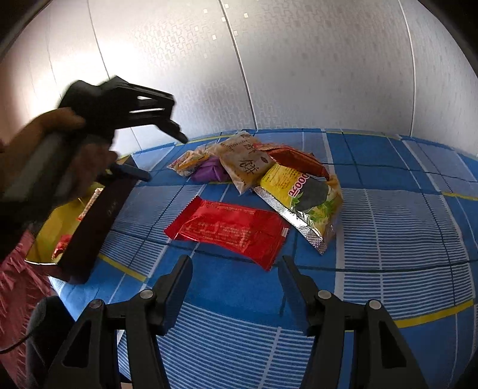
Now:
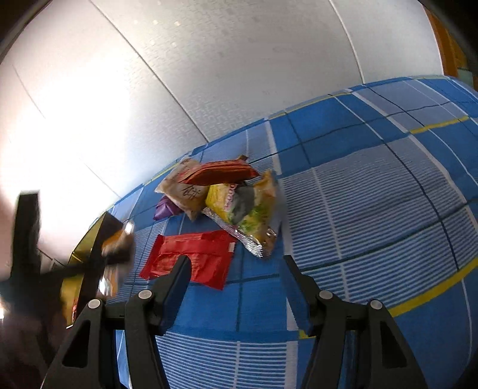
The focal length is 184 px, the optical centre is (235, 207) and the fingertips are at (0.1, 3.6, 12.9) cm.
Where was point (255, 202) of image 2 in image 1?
[327, 198]
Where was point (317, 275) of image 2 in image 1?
[362, 278]
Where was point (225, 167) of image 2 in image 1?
[303, 156]
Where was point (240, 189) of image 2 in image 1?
[311, 181]
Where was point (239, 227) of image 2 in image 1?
[302, 215]
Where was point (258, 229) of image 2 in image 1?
[324, 223]
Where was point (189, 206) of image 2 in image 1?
[243, 179]
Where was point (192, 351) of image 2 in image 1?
[218, 331]
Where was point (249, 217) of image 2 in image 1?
[317, 209]
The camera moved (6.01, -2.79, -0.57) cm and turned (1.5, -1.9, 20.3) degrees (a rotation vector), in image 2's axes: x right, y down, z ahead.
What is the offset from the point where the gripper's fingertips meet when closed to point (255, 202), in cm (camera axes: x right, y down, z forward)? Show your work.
Same point in image 1: (327, 198)
Lens distortion: too large to triangulate
Depth ≈ 14.7 cm
Right of the camera = (x - centre x) · depth / focal length = (255 - 235) · 14.7 / 184 = 1.6 cm
Down from the camera = (y - centre y) · depth / focal length = (202 - 207) · 14.7 / 184 = -0.4 cm
Offset = (right, down, depth) - fingertips = (1.6, -0.4, 14.7) - (0.1, 3.6, 12.9) = (1.5, -4.0, 1.8) cm
Between the fingers? no
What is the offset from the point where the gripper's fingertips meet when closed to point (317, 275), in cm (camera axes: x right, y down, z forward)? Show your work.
Same point in image 1: (362, 278)
Lens distortion: too large to triangulate
Depth ≈ 11.3 cm
Right of the camera ≈ 5.7 cm
Down from the camera ≈ 4.7 cm
Offset = (right, down, depth) - fingertips = (5.7, 4.7, 11.3) - (0.1, 3.6, 12.9) = (5.6, 1.1, -1.6) cm
Between the fingers? no
